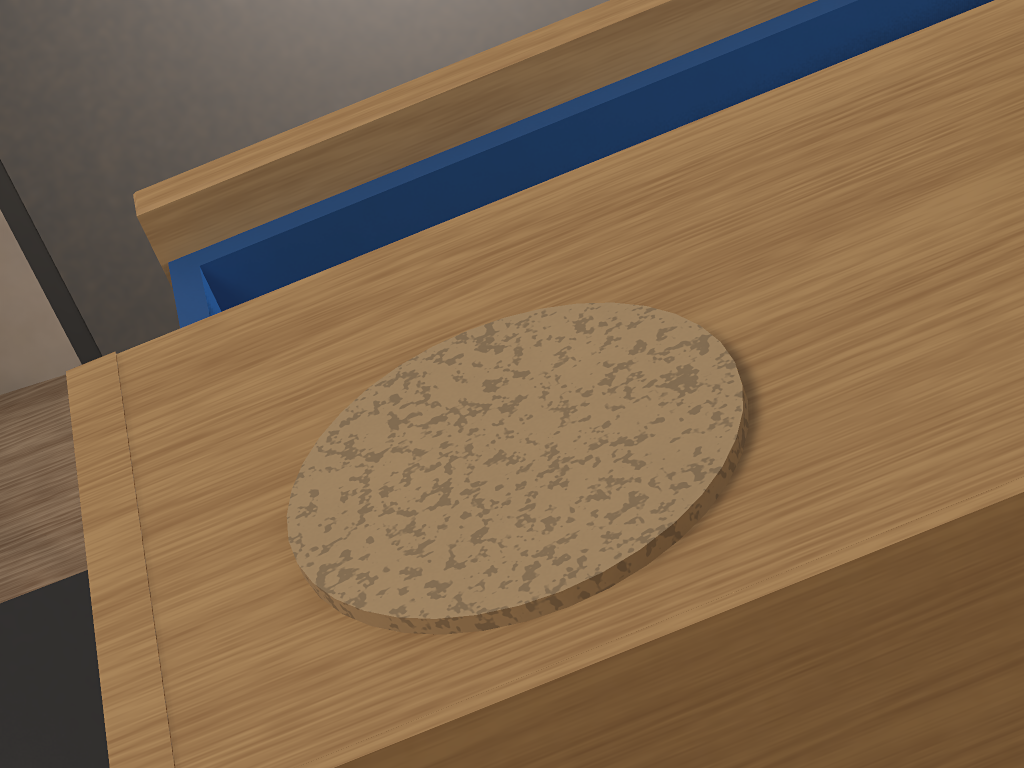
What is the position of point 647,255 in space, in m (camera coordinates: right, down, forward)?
(0.029, -0.027, 0.577)

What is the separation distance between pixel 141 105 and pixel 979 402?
53.2 cm

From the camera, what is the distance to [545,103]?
0.70 metres

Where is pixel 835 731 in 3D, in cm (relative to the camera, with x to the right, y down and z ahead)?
(5.9, 6.4, 49.8)

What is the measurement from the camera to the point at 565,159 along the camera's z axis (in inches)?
27.78

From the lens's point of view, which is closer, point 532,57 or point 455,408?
point 455,408

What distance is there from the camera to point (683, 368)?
0.53 meters

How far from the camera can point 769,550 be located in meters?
0.49

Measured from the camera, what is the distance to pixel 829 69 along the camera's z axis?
613 millimetres

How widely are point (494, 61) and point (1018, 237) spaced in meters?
0.20

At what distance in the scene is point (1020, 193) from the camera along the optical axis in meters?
0.55

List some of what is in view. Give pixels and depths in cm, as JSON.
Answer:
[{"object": "coaster", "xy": [518, 468], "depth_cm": 52.5}]

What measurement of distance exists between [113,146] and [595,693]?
1.786 feet

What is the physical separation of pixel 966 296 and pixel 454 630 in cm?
12.1

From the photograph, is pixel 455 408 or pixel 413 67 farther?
pixel 413 67

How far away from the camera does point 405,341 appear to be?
1.908 feet

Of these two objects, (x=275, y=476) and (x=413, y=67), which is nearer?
(x=275, y=476)

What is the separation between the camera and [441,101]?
0.70m
